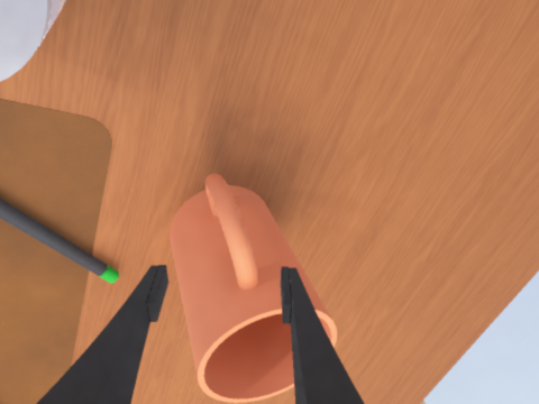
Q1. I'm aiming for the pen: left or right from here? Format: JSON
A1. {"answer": "left"}

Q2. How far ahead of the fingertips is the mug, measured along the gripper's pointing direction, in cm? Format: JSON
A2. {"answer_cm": 3.3}

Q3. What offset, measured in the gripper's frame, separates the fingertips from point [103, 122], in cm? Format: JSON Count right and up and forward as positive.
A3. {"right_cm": -7.2, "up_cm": 1.2, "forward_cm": 10.4}

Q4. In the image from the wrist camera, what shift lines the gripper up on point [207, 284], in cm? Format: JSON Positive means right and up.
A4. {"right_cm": -1.4, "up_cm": -5.1}

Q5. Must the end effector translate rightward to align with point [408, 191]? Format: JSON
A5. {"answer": true}

